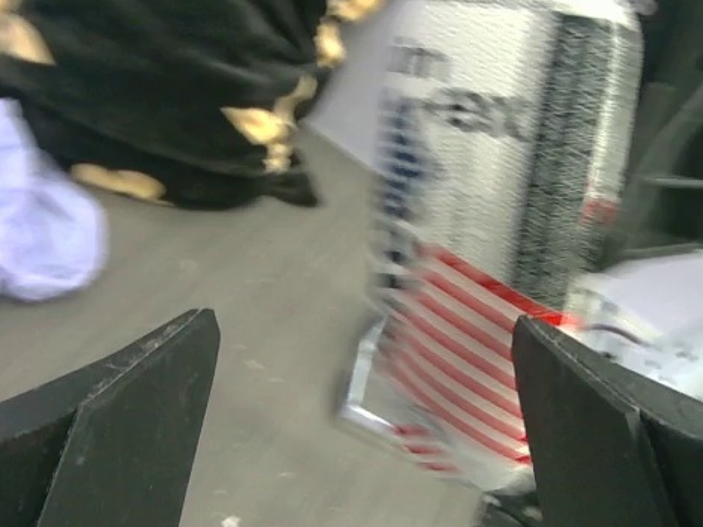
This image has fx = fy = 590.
the spot at pixel x=365, y=491 to the spot at pixel x=646, y=215 depth separation - 0.395 m
the spot at pixel x=114, y=152 to the spot at pixel x=162, y=425 depth separation - 0.495 m
the spot at pixel x=464, y=457 to the spot at pixel x=571, y=514 depth separation - 0.079 m
the spot at pixel x=571, y=514 ↔ the spot at pixel x=464, y=457 distance - 0.081 m
the spot at pixel x=649, y=24 range from camera - 0.203 m
Euclidean the spot at pixel x=114, y=152–the spot at pixel x=646, y=215 - 0.564 m
3D distance between the spot at pixel x=365, y=491 and the spot at pixel x=649, y=24 - 0.467 m
